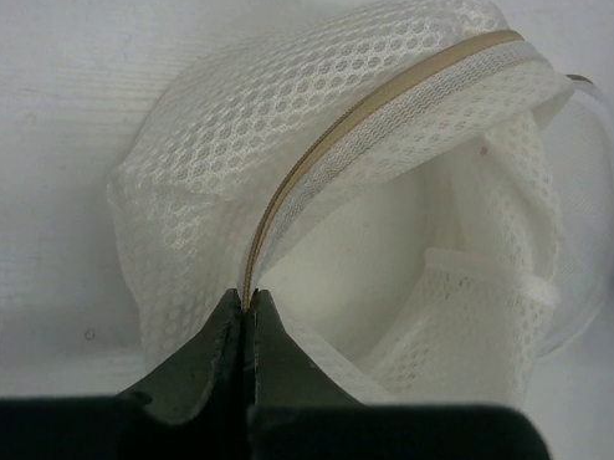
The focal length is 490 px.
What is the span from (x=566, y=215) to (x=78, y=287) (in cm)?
27.8

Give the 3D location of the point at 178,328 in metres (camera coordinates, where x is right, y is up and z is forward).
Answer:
(-0.040, -0.030, 0.149)

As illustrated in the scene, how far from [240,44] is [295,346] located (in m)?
0.146

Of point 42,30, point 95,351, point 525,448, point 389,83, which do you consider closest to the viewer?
point 525,448

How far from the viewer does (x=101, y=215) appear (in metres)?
0.185

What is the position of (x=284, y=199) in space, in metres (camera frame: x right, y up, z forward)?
(-0.007, 0.009, 0.137)

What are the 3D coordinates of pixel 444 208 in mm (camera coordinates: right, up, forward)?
(61, 10, 219)

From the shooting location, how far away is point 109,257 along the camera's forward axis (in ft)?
0.617

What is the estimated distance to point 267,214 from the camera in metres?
0.139

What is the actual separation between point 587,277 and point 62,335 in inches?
12.05

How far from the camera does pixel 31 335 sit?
0.178 metres

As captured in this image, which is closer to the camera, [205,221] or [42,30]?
[205,221]

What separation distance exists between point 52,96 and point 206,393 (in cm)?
14.7

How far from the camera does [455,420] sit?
3.4 centimetres

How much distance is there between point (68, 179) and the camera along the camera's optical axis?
0.178 metres

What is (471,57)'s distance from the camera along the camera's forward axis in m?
0.137

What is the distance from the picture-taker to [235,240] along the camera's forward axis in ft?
0.468

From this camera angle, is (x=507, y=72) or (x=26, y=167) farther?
(x=26, y=167)

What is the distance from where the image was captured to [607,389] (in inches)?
13.52

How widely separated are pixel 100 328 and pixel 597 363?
31.7 centimetres

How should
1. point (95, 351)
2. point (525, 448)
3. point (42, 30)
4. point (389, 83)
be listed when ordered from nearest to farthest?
point (525, 448) < point (389, 83) < point (42, 30) < point (95, 351)

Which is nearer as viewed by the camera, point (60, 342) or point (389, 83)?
point (389, 83)

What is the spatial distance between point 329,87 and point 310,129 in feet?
0.044
